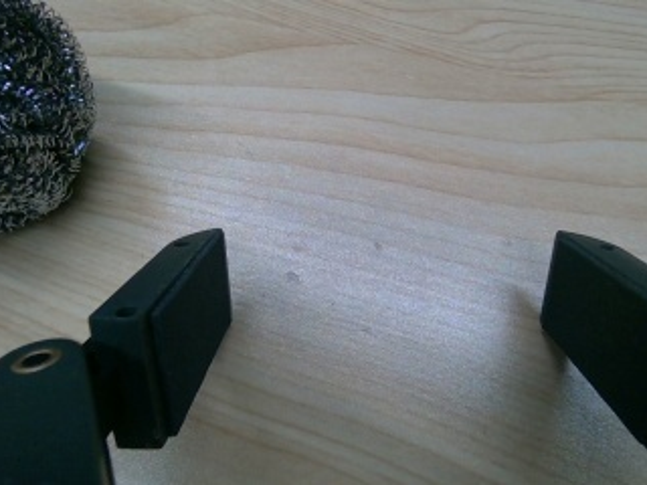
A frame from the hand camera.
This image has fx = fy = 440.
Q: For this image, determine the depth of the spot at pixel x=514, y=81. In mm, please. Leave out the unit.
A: 136
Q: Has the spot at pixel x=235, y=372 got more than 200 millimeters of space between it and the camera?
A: Nope
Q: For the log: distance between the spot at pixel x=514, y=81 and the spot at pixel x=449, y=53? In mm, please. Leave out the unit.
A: 23
